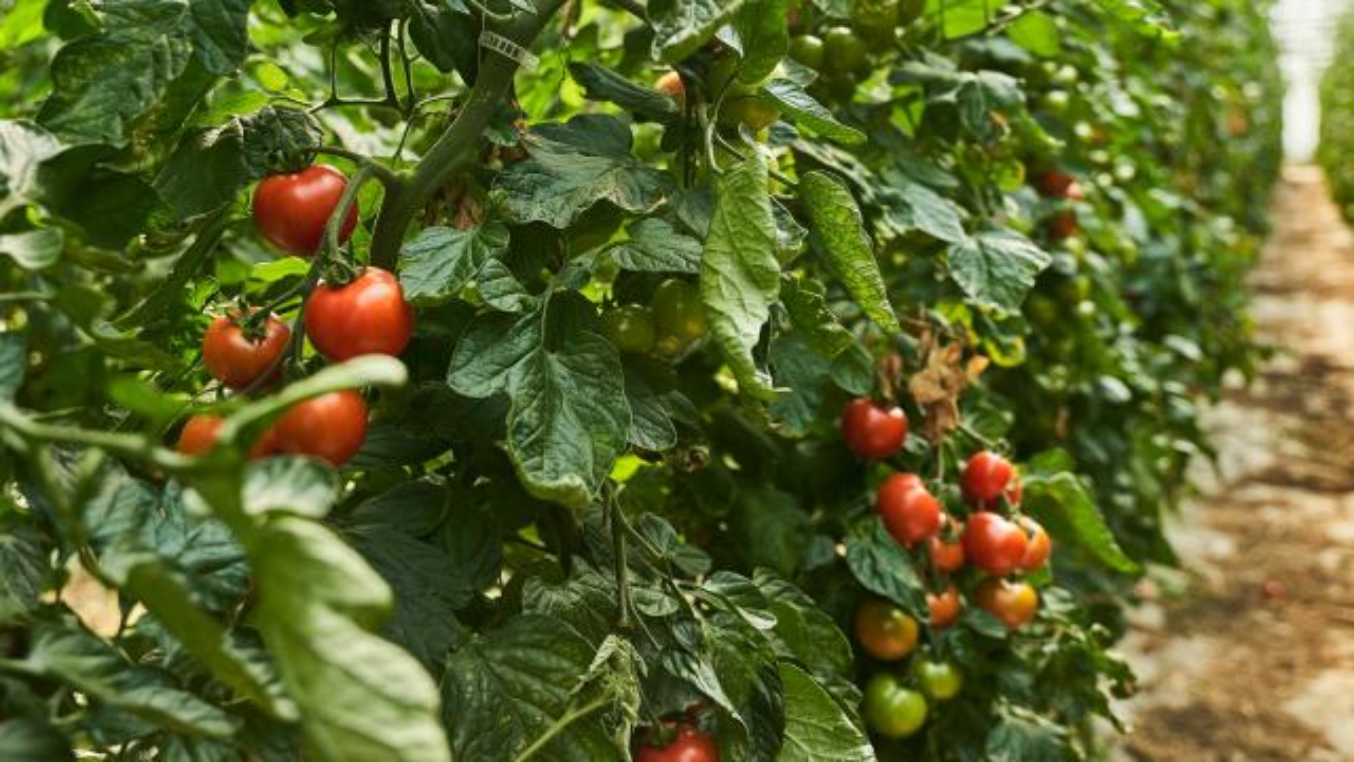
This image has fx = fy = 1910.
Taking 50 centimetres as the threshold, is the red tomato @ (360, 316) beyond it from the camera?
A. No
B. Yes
B.

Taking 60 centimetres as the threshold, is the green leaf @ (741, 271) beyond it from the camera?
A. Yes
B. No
A.

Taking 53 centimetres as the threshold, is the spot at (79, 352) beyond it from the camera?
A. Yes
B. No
A.

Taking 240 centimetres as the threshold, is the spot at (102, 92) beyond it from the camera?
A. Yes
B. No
B.

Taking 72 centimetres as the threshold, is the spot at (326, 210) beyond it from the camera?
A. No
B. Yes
B.

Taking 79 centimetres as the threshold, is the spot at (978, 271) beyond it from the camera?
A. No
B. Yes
B.

